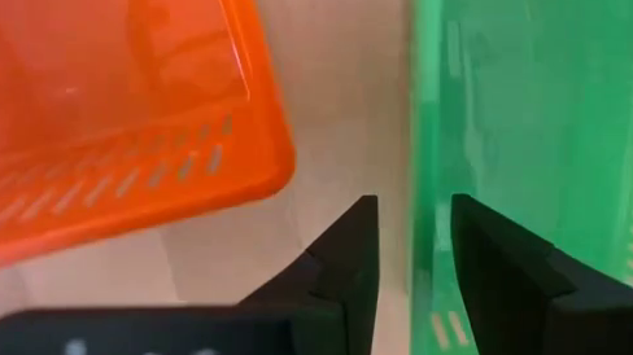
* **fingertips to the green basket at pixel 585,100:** 9.6 cm
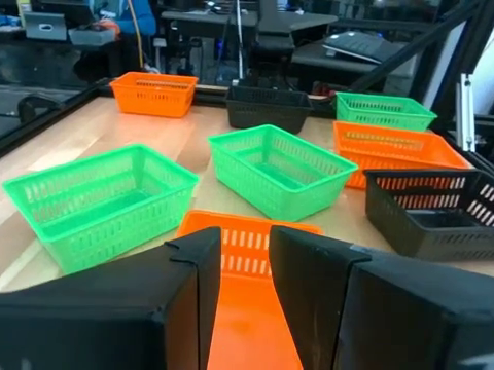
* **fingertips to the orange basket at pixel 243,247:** 19.2 cm
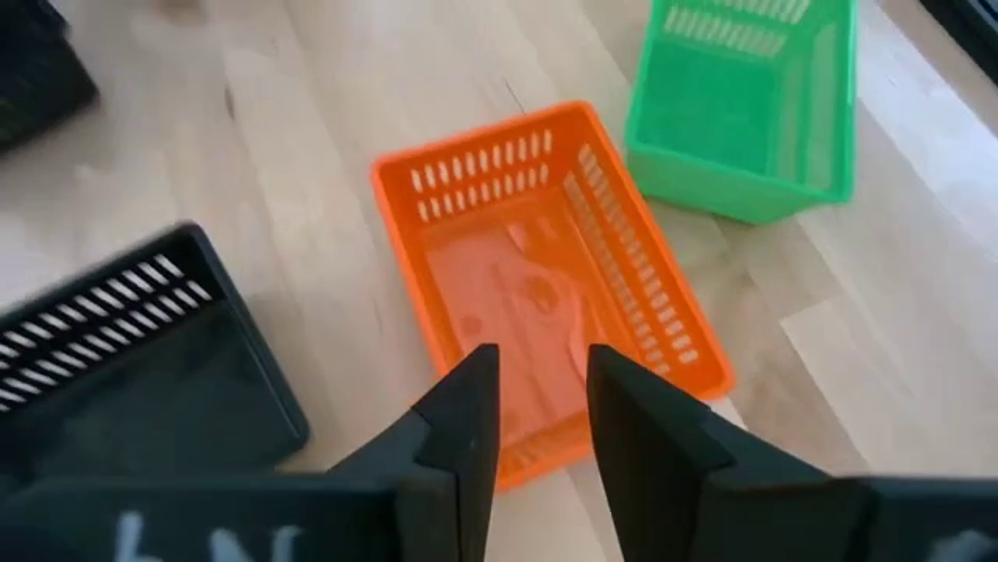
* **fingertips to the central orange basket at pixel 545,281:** 17.4 cm
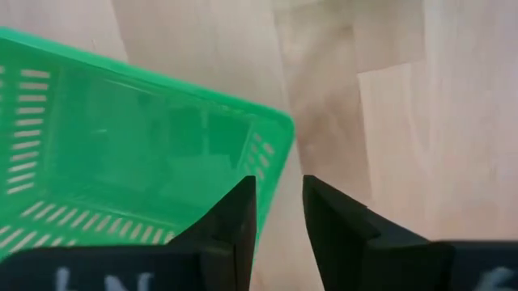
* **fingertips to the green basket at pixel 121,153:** 11.9 cm
